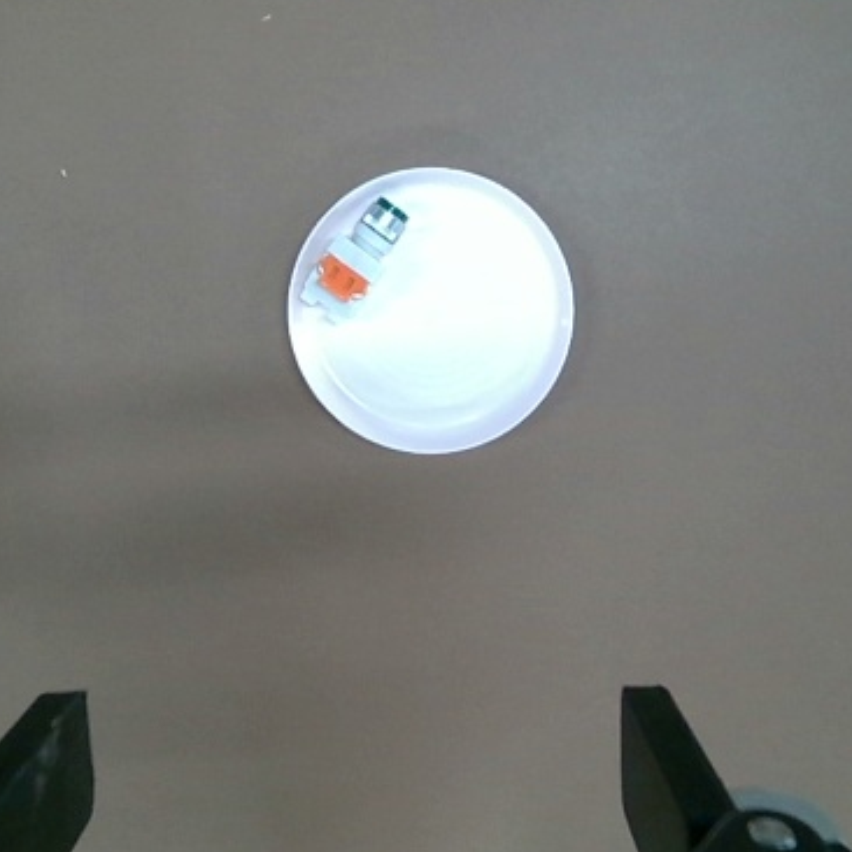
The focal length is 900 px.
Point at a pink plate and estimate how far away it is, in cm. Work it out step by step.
Location: (466, 375)
Edges: (430, 168), (430, 455)
Apparent span = 455 − 168 = 287 px
Real span ≈ 18.7 cm
Distance from the camera = focal length × real span / apparent span = 900 × 18.7 / 287 = 58.6 cm
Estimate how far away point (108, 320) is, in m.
0.606
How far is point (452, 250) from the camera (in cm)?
59.3
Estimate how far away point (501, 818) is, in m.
0.646
